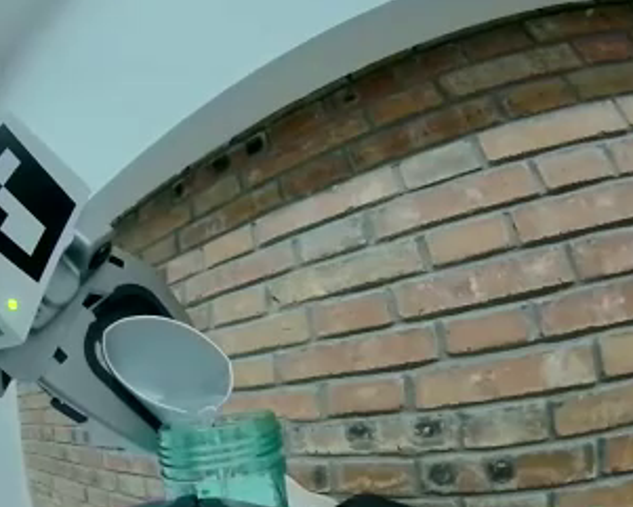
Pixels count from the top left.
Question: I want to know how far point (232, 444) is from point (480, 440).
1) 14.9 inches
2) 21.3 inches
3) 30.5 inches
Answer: 1) 14.9 inches

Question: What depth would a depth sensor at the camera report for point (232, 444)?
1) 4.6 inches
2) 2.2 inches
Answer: 1) 4.6 inches

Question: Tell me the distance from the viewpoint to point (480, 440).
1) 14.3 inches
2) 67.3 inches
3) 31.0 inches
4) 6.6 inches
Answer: 1) 14.3 inches

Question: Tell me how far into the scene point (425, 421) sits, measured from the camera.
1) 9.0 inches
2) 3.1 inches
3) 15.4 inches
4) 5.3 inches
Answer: 3) 15.4 inches

